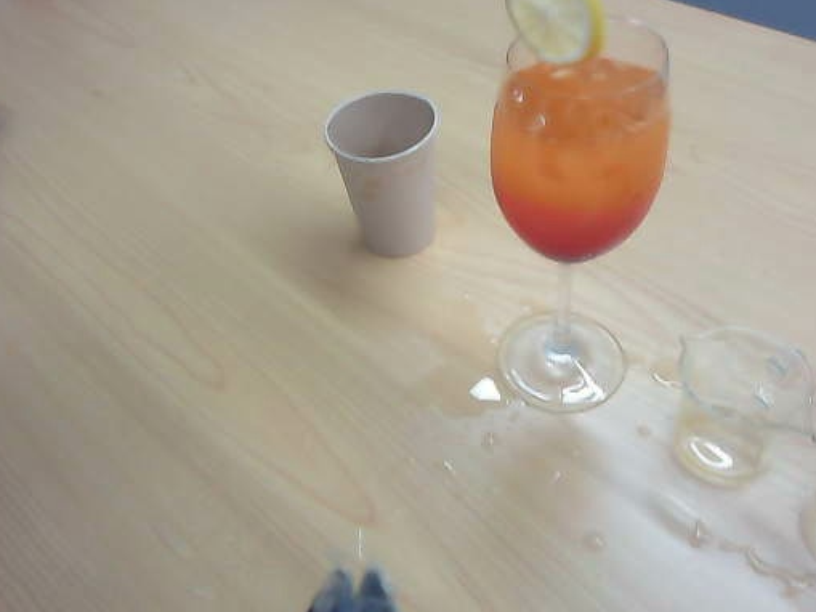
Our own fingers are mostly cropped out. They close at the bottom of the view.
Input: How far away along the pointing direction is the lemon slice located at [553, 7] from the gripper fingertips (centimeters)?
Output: 26.5 cm
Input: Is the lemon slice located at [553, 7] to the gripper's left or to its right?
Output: right
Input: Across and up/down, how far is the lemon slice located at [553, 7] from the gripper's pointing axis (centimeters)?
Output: right by 5.7 cm / up by 2.7 cm
